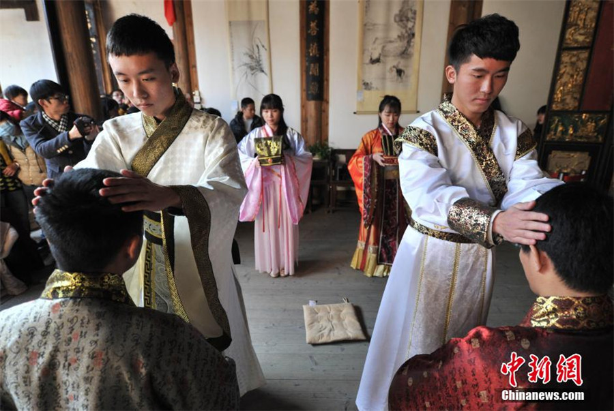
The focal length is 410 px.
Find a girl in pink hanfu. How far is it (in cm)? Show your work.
Pixel: (275, 191)
Endpoints: (274, 94), (277, 275)
Span in pixels = sqrt((277 - 274)^2 + (275 - 94)^2) = 181 px
Actual span ≈ 149.3 cm
Depth = focal length * actual span / span in pixels = 410 * 149.3 / 181 = 338.2 cm
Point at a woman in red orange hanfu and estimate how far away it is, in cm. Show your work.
Pixel: (379, 193)
Endpoints: (375, 275), (385, 95)
Span in pixels = sqrt((385 - 375)^2 + (275 - 95)^2) = 180 px
Actual span ≈ 148.5 cm
Depth = focal length * actual span / span in pixels = 410 * 148.5 / 180 = 338.2 cm
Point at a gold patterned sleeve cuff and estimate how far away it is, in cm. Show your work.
Pixel: (203, 257)
Endpoints: (188, 185), (224, 349)
Span in pixels = sqrt((224 - 188)^2 + (349 - 185)^2) = 168 px
Actual span ≈ 55.7 cm
Depth = focal length * actual span / span in pixels = 410 * 55.7 / 168 = 135.9 cm
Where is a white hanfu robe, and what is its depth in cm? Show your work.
Pixel: (222, 199)
Endpoints: (140, 113), (248, 389)
Span in pixels = sqrt((248 - 140)^2 + (389 - 113)^2) = 296 px
Actual span ≈ 108.3 cm
Depth = focal length * actual span / span in pixels = 410 * 108.3 / 296 = 150.0 cm
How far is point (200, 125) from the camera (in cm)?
150.7
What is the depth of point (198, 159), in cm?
148.9
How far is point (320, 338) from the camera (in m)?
2.497
